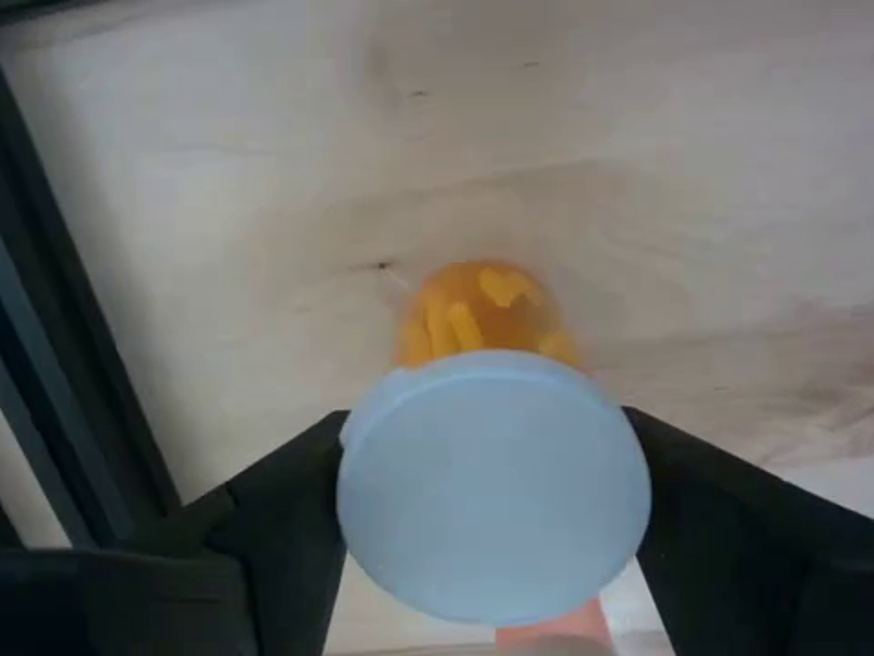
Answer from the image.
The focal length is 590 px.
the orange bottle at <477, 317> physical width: 1.7 inches.
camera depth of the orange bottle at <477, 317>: 4.9 inches.
